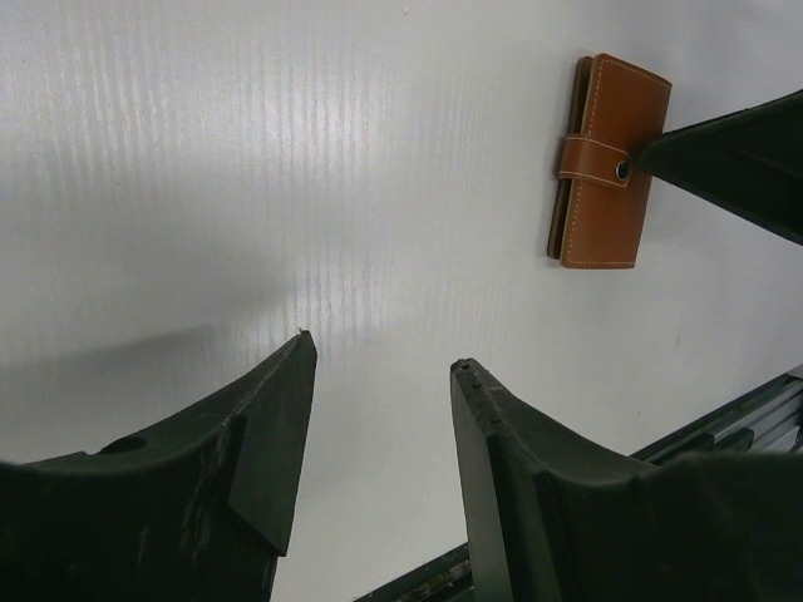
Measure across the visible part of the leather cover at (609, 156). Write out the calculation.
Real span ≈ 10.2 cm
Endpoints: (590, 267), (626, 63)
Apparent span = √((626 − 590)² + (267 − 63)²) = 207 px
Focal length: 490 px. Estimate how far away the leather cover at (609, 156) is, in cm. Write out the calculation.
Depth = focal length × real span / apparent span = 490 × 10.2 / 207 = 24.1 cm
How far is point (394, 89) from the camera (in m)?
0.187
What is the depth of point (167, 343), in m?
0.156
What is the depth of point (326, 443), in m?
0.203
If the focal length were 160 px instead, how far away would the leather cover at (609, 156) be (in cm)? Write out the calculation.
Depth = focal length × real span / apparent span = 160 × 10.2 / 207 = 7.9 cm
